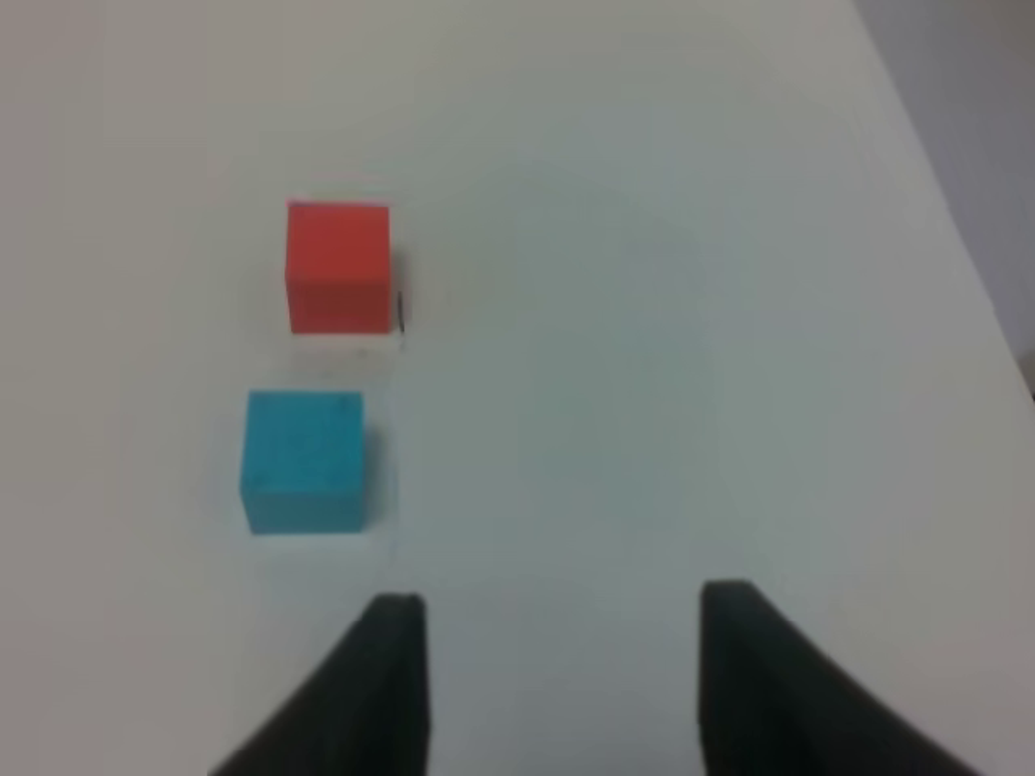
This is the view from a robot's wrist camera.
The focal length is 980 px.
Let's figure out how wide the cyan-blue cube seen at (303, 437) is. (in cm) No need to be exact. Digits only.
4
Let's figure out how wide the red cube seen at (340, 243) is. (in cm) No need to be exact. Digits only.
4
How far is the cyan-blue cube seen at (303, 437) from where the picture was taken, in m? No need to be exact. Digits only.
0.34
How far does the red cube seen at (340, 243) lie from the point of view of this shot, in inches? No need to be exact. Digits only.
15
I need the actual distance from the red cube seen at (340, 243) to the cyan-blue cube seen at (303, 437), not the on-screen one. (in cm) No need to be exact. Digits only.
9
